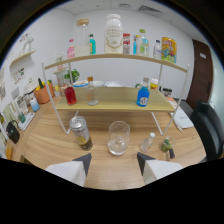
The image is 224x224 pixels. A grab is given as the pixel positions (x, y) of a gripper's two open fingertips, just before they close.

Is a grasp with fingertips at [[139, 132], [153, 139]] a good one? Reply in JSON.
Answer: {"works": false, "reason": "blocked"}

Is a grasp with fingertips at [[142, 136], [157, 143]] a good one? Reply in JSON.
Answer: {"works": true}

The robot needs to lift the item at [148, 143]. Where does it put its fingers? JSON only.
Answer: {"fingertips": [[143, 137], [155, 143]]}

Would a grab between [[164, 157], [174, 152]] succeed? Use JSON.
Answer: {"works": true}

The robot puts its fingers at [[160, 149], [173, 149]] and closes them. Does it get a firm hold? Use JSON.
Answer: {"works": true}

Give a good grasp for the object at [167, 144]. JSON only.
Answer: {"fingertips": [[160, 150], [174, 147]]}

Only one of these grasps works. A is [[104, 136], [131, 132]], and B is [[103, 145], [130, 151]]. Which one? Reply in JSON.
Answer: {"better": "A", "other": "misses"}

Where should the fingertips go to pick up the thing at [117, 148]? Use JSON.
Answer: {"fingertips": [[105, 133], [132, 135]]}

